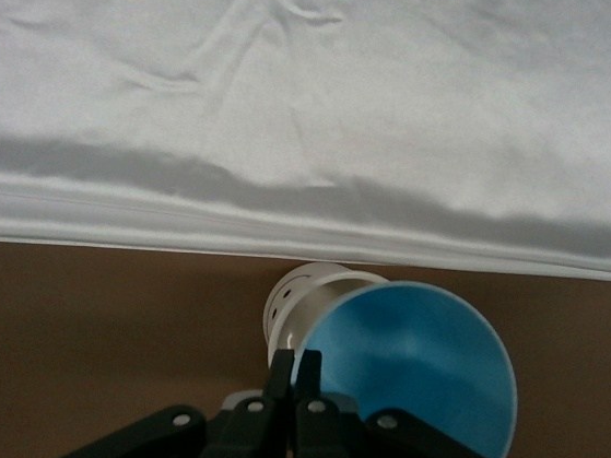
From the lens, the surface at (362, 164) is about 327 millimetres away.
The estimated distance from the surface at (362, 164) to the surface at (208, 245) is 131 millimetres.
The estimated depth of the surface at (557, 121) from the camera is 359 millimetres.
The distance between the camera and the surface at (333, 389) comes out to 212 millimetres.
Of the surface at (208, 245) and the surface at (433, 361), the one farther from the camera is the surface at (208, 245).
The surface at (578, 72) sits 362 millimetres from the camera.
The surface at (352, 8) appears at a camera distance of 323 millimetres.
